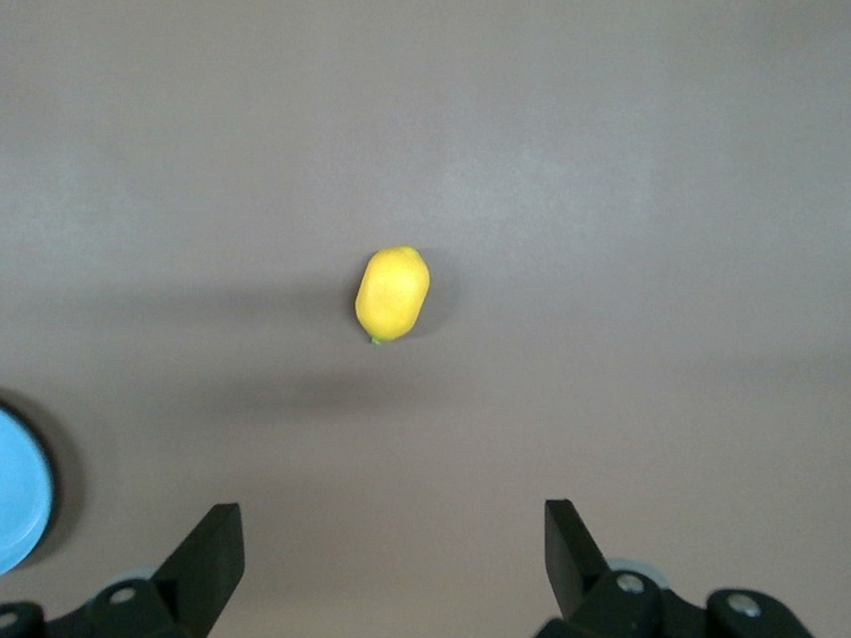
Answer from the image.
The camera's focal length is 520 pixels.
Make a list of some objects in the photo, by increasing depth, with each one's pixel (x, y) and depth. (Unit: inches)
- yellow lemon: [395, 282], 17.4 in
- blue plate: [25, 473], 20.4 in

